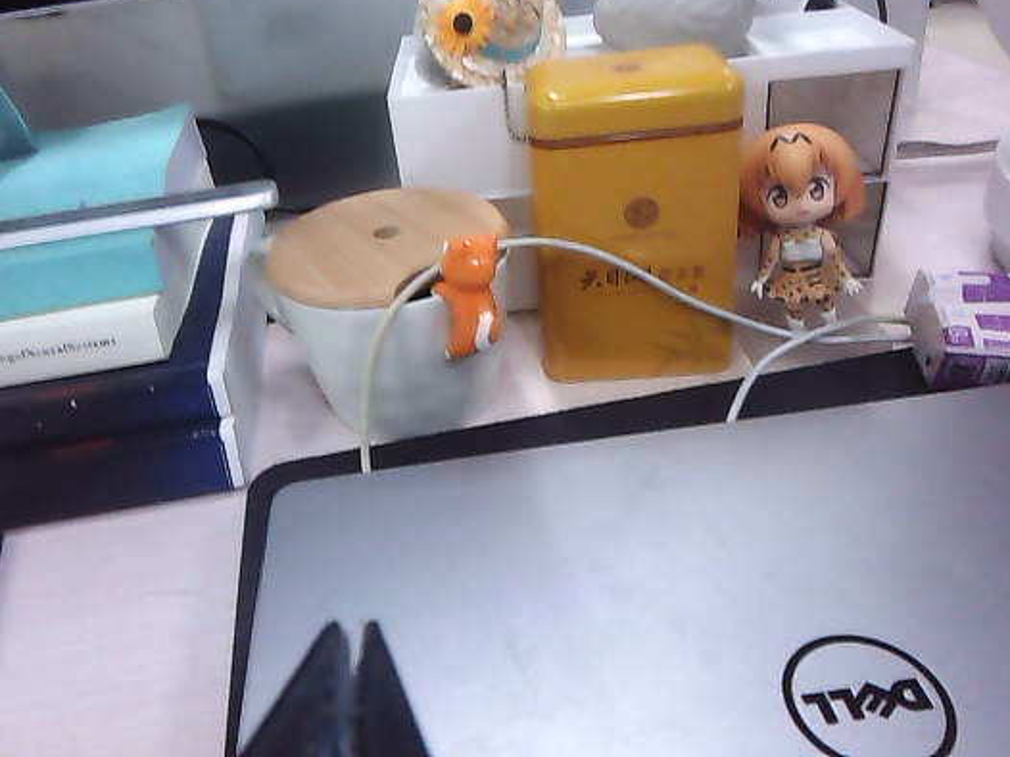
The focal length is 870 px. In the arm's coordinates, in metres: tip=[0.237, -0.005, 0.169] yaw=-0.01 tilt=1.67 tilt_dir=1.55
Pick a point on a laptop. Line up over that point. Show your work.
Laptop: pixel (623, 585)
Spot straight below the gripper: below the image
Gap right in the image ≈ 0.043 m
Gap up in the image ≈ 0.122 m
Image right, in the arm's axes = (cos(yaw), sin(yaw)) = (cos(-0.01), sin(-0.01)) = (1.000, -0.010)
Image up, in the arm's axes = (-sin(yaw), cos(yaw)) = (0.010, 1.000)
Move = gap right * image right + gap up * image up = 0.043 * (1.000, -0.010) + 0.122 * (0.010, 1.000) = (0.044, 0.122) m
Goal = tip + move = (0.237, -0.005) + (0.044, 0.122) = (0.281, 0.117) m
Distance to move = sqrt(0.044^2 + 0.122^2) = 0.130 m
Lined up already (within 0.02 m)? 0.130 >= 0.02, so no
